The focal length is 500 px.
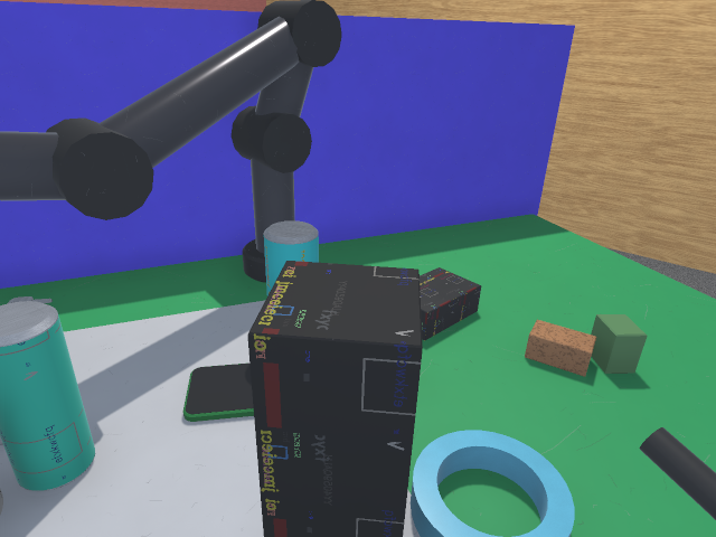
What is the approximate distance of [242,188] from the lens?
0.706 meters

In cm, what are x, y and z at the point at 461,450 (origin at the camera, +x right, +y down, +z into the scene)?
(8.0, 14.0, 38.1)

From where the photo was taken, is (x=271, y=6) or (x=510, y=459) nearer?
(x=510, y=459)

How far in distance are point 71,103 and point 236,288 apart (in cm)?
29.1

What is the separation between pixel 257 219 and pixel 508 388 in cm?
37.3

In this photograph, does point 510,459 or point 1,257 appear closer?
point 510,459

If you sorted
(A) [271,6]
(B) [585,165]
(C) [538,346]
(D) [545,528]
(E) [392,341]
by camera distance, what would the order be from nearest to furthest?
(E) [392,341], (D) [545,528], (C) [538,346], (A) [271,6], (B) [585,165]

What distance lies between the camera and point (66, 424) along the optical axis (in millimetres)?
350

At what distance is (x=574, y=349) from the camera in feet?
1.640

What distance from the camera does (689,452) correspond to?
32.2cm

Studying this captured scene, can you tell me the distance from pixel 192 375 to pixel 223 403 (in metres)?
0.054

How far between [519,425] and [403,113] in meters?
0.499

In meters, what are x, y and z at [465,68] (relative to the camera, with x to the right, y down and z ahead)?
(0.168, -0.310, 0.770)

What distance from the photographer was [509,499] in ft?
1.215

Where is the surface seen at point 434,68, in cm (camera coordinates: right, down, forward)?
(11.6, -30.2, 74.8)

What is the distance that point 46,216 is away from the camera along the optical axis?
62.0 centimetres

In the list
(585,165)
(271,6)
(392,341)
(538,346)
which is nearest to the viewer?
(392,341)

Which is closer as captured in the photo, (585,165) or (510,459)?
(510,459)

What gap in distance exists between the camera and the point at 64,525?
0.339 meters

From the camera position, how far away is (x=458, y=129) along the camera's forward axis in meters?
0.809

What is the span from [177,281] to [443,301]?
0.355 meters

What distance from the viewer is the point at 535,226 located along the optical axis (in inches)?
35.20

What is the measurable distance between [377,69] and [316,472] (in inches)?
23.89
